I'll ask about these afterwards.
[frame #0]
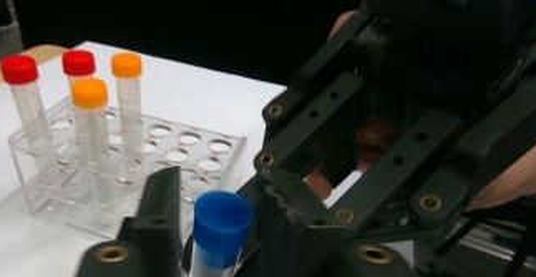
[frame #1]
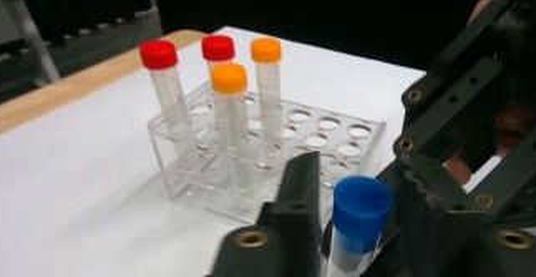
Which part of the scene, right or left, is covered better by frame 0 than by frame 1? Right
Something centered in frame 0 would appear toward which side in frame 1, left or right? Right
